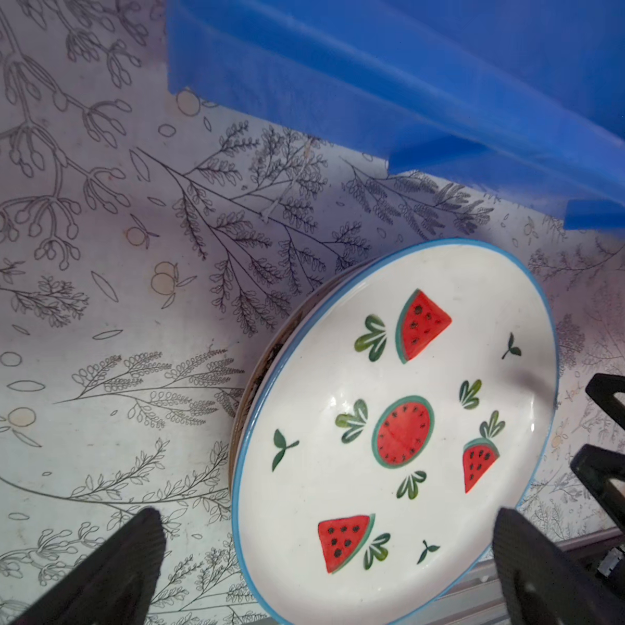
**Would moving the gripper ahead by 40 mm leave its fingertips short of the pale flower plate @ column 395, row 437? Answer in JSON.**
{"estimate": true}

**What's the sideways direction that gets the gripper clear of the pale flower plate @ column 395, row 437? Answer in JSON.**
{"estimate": "left"}

